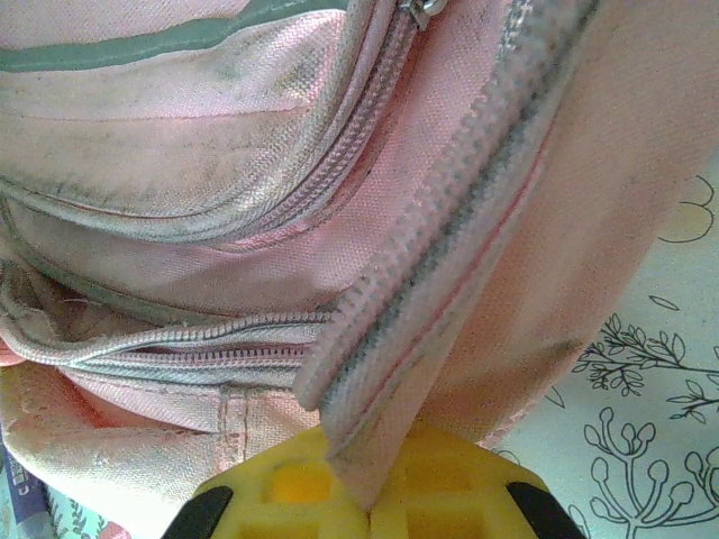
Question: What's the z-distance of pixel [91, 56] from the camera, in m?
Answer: Depth: 0.151 m.

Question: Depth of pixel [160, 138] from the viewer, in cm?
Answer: Somewhere near 12.9 cm.

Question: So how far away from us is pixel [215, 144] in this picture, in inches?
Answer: 4.6 in from the camera.

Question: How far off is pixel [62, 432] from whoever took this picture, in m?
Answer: Its depth is about 0.130 m.

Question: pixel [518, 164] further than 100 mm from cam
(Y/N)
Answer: N

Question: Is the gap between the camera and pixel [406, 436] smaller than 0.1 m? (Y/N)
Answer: Y

